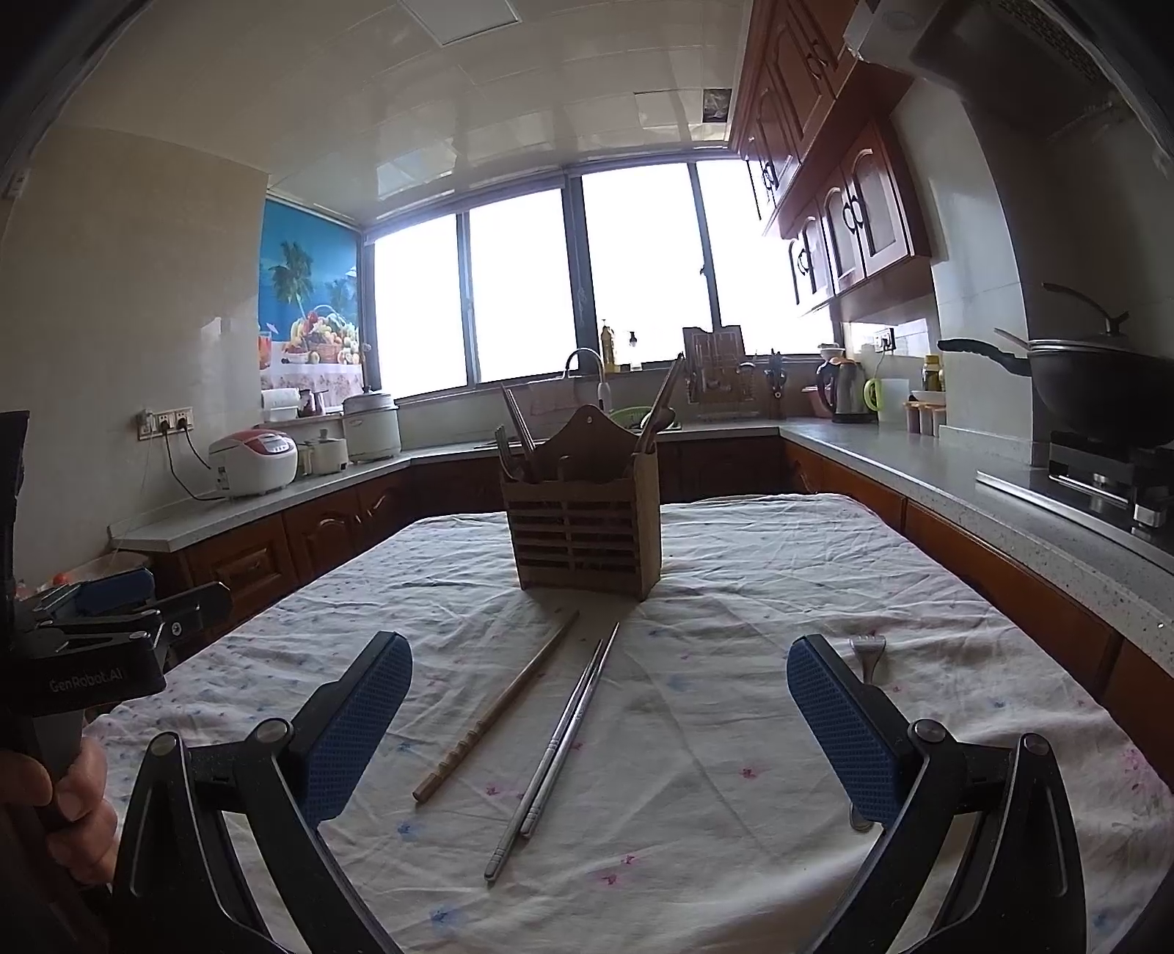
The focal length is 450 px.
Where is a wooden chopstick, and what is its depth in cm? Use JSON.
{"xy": [425, 789], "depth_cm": 19.5}
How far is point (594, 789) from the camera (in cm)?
20.0
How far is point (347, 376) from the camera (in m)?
2.260
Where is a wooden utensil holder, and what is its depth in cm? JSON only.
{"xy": [580, 534], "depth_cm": 44.0}
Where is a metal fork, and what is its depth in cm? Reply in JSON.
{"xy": [870, 647], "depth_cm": 26.6}
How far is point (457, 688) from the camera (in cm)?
30.0
